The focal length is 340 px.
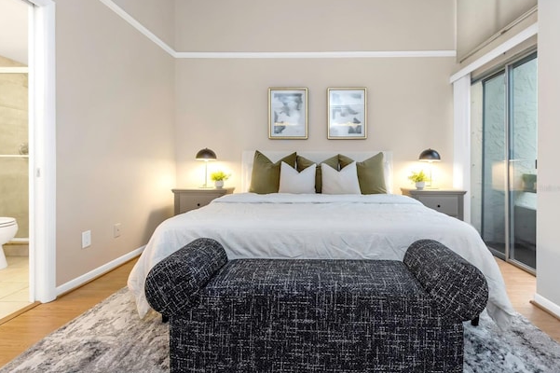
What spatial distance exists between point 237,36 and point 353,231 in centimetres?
341

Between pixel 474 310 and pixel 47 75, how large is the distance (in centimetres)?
291

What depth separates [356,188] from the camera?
3472 mm

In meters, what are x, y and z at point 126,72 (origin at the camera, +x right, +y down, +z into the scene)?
(-1.54, -1.14, 3.32)

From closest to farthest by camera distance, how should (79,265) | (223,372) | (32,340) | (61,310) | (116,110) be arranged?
(223,372), (32,340), (61,310), (79,265), (116,110)

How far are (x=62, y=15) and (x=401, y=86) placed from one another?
144 inches

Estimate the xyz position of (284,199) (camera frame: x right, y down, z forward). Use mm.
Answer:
(40, 112, 2981)

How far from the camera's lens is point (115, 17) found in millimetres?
3118

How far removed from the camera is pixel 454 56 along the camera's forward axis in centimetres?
425

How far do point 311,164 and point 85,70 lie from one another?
7.74 feet

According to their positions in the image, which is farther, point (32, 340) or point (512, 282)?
point (512, 282)

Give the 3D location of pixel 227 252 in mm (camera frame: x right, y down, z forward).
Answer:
(-309, 389, 1976)

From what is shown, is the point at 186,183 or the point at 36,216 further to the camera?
the point at 186,183

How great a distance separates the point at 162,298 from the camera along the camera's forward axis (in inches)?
54.7

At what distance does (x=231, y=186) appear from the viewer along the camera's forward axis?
4399 millimetres

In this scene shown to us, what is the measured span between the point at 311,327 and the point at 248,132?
3.30m

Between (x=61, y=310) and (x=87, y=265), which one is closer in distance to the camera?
(x=61, y=310)

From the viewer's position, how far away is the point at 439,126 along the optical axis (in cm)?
428

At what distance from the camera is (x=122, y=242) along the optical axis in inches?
130

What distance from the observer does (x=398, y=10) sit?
4.26 meters

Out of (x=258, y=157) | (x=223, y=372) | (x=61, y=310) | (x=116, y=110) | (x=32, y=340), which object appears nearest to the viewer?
(x=223, y=372)

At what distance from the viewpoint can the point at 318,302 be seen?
4.62ft

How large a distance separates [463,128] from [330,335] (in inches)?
144
